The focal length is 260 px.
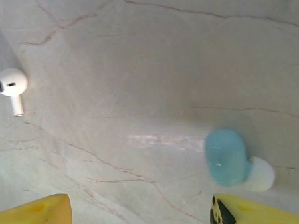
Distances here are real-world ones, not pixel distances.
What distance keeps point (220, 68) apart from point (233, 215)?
50mm

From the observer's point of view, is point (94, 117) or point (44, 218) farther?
point (94, 117)

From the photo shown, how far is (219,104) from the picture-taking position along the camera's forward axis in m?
0.101

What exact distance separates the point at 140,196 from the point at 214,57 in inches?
3.18

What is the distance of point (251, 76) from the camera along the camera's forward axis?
0.092m

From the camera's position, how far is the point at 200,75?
101 millimetres

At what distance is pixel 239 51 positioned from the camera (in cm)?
9.1

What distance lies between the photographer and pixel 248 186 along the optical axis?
10.7 cm

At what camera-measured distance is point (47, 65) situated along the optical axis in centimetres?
13.7

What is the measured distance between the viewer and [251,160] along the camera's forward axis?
10.3 cm

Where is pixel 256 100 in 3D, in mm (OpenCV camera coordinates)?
(38, -4, 94)

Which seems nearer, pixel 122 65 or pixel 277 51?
pixel 277 51

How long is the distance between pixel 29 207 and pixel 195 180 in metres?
0.070

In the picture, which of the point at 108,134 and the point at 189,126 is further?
the point at 108,134

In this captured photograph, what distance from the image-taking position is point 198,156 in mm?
113

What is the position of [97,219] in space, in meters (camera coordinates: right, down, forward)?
(-0.032, 0.066, 0.162)

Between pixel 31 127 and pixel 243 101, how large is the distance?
127mm

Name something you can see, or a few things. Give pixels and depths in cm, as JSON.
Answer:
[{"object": "white earbud", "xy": [13, 84], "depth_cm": 14.0}]
